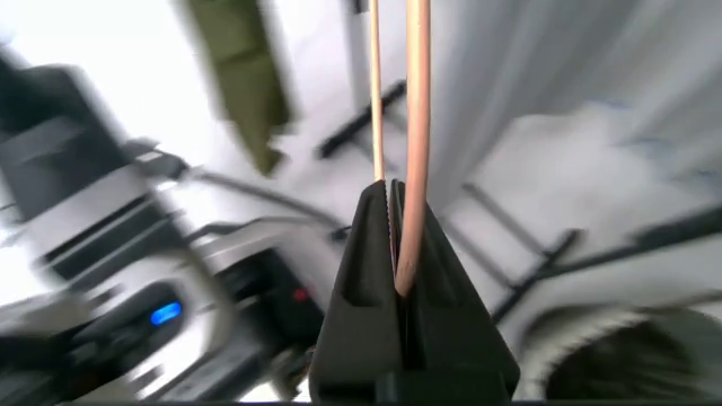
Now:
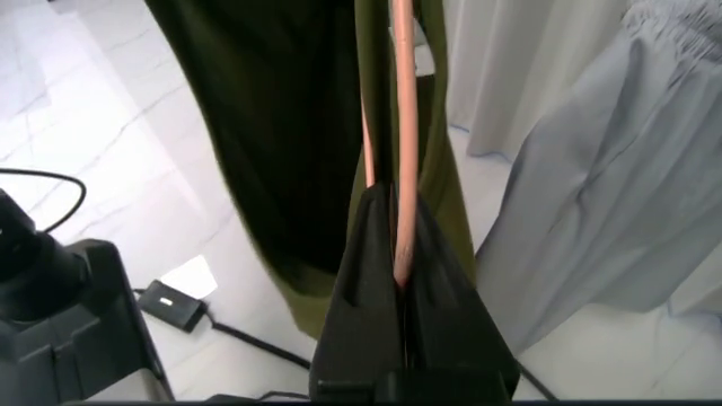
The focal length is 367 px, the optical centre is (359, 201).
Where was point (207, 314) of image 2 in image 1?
[186, 169]
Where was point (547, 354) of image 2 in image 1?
[502, 182]
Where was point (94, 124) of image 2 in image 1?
out of view
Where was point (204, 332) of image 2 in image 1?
[191, 183]
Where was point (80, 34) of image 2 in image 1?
out of view
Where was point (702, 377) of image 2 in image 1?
[628, 191]
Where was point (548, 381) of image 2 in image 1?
[500, 203]
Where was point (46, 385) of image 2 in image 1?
[47, 182]
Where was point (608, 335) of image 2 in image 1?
[557, 163]
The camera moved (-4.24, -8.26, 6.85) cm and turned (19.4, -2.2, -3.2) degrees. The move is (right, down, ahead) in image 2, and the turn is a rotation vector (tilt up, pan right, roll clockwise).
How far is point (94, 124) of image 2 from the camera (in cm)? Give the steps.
Match in image 1: out of view, so can't triangulate
Estimated depth ≈ 176.1 cm
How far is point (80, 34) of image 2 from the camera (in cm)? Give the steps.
Match in image 1: out of view, so can't triangulate
Estimated depth ≈ 236.8 cm
